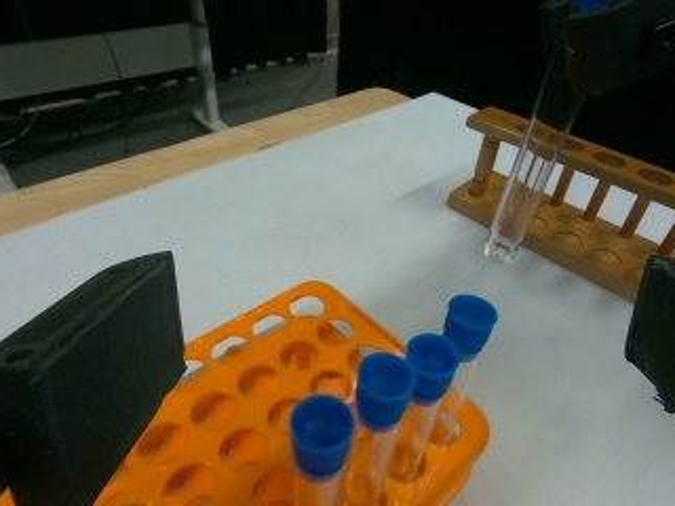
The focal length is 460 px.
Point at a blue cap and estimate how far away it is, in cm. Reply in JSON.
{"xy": [387, 380], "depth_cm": 12.5}
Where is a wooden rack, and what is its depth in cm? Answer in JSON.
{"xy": [598, 247], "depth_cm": 35.6}
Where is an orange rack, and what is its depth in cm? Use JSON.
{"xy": [209, 458], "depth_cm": 17.5}
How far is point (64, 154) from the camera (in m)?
1.614
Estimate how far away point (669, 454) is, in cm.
24.3
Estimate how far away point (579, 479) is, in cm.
22.9
